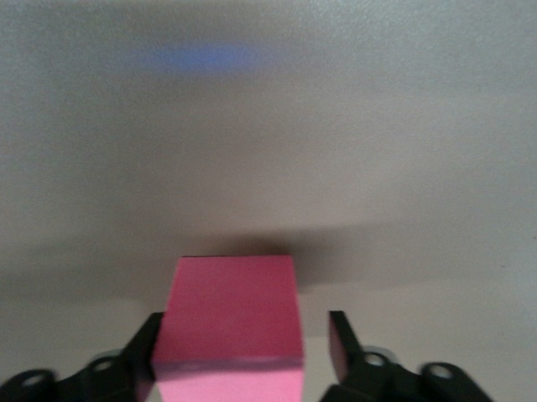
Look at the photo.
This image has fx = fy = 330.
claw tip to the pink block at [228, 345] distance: 4.1 cm.
